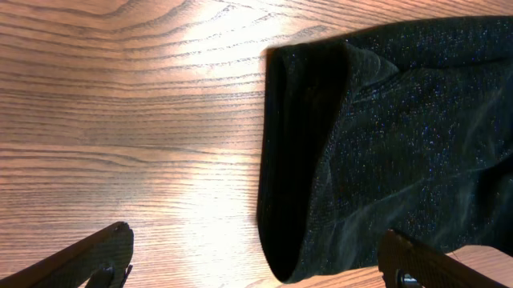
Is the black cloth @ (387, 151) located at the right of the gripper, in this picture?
Yes.

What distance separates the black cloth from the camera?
Around 286 mm.

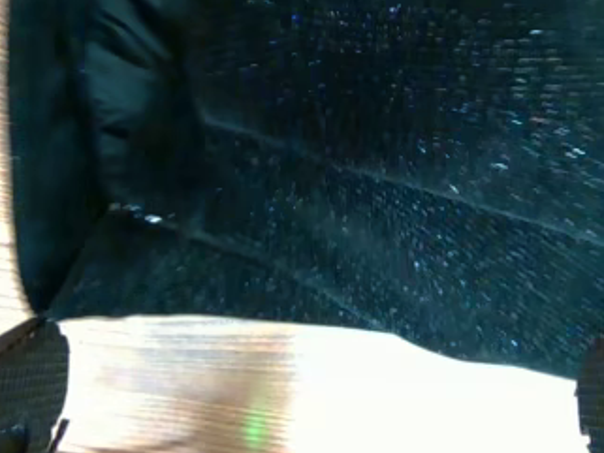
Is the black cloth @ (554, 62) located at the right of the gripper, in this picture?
Yes.

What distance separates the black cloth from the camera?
Around 235 mm.

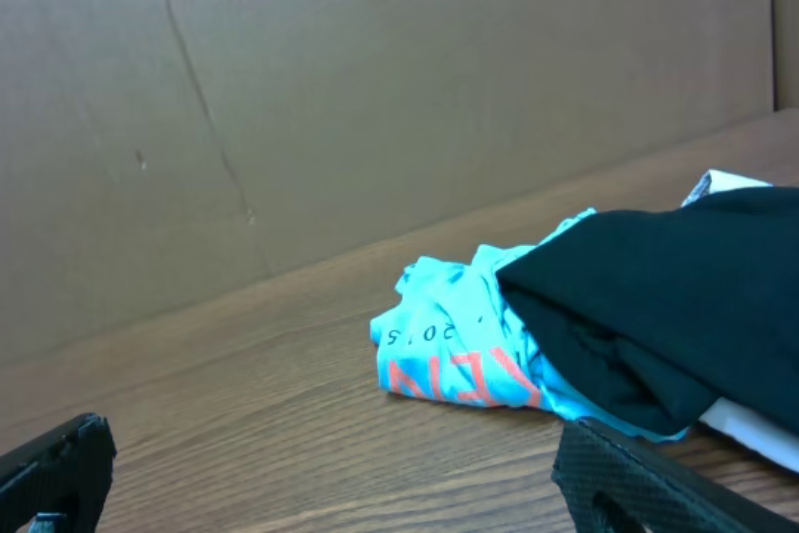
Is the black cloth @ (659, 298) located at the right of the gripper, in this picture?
Yes.

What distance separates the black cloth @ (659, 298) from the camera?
Around 258 mm.

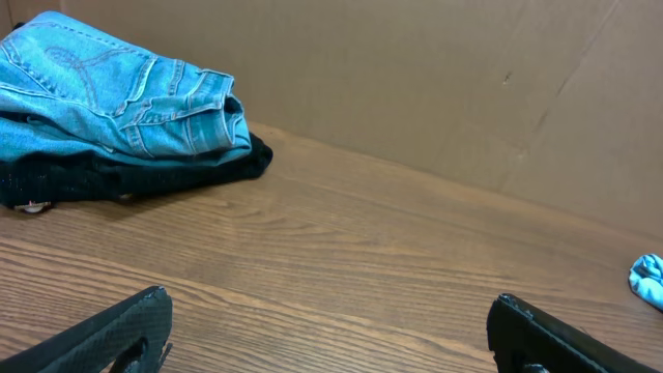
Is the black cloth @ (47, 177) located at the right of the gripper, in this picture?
No.

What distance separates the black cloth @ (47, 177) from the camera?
Around 300 mm.

